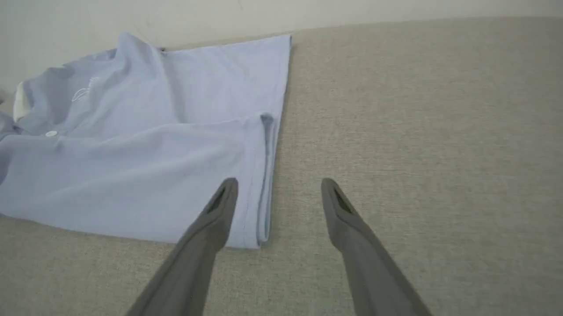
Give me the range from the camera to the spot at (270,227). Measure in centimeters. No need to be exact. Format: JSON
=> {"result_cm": 17}
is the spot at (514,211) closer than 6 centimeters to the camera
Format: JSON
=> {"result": false}
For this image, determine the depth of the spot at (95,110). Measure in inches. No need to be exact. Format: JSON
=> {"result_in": 11}
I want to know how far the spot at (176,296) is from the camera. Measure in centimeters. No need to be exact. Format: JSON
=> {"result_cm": 5}
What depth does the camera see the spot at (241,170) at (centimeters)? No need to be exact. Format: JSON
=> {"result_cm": 19}
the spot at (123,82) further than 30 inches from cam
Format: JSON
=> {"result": false}
